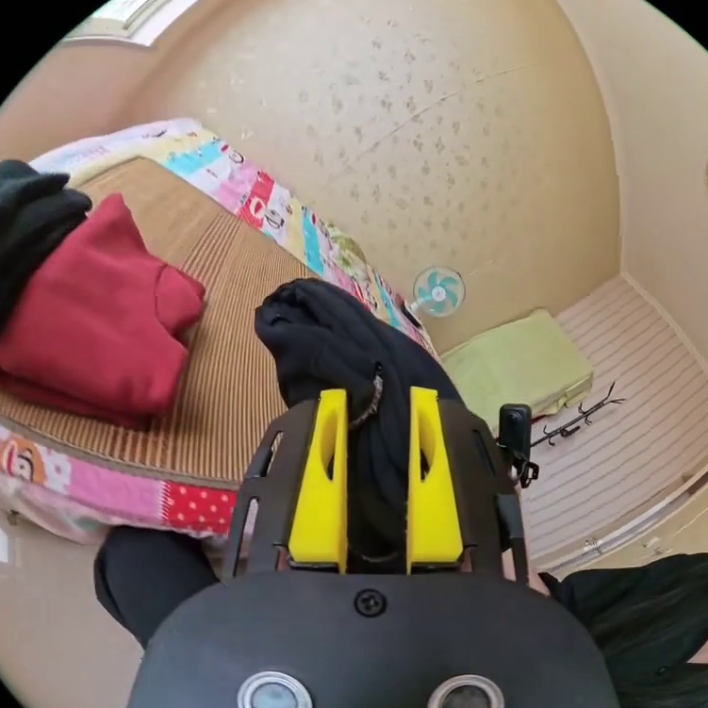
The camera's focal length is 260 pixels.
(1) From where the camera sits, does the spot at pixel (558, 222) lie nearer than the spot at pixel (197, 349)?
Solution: no
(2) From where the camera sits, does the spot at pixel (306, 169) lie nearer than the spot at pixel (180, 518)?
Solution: no
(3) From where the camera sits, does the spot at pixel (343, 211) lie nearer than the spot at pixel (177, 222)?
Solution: no
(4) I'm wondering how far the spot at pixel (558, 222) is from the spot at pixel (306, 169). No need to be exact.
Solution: about 2023 millimetres
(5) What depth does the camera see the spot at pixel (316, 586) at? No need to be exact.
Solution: about 43 millimetres
